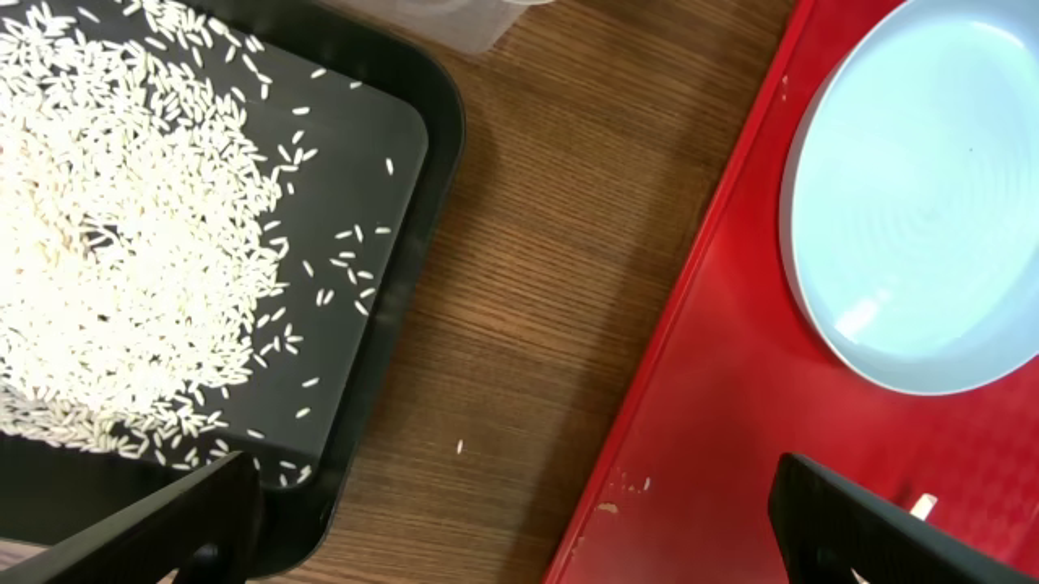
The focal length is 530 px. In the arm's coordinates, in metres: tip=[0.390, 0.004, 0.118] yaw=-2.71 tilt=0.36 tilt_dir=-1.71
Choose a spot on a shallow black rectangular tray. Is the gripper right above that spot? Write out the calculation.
Shallow black rectangular tray: pixel (67, 487)
Where the gripper would land: (458, 328)
Offset right in the image ≈ -0.140 m
Offset up in the image ≈ -0.051 m
Image right, in the arm's axes = (cos(yaw), sin(yaw)) = (cos(-2.71), sin(-2.71)) = (-0.908, -0.418)
Image up, in the arm's axes = (-sin(yaw), cos(yaw)) = (0.418, -0.908)
Move = offset right · image right + offset up · image up = -0.140 · (-0.908, -0.418) + (-0.051) · (0.418, -0.908) = (0.106, 0.105) m
New position = tip + move = (0.390, 0.004) + (0.106, 0.105) = (0.496, 0.109) m
Length of the move = √(0.106² + 0.105²) = 0.149 m
Lined up (within 0.02 m)? 0.149 ≥ 0.02, so no
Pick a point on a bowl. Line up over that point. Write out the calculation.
Bowl: pixel (911, 197)
Where the gripper would land: (458, 328)
Offset right in the image ≈ 0.212 m
Offset up in the image ≈ 0.056 m
Image right, in the arm's axes = (cos(yaw), sin(yaw)) = (cos(-2.71), sin(-2.71)) = (-0.908, -0.418)
Image up, in the arm's axes = (-sin(yaw), cos(yaw)) = (0.418, -0.908)
Move = offset right · image right + offset up · image up = 0.212 · (-0.908, -0.418) + 0.056 · (0.418, -0.908) = (-0.169, -0.139) m
New position = tip + move = (0.390, 0.004) + (-0.169, -0.139) = (0.221, -0.135) m
Length of the move = √((-0.169)² + (-0.139)²) = 0.219 m
Lined up already (within 0.02 m)? 0.219 ≥ 0.02, so no
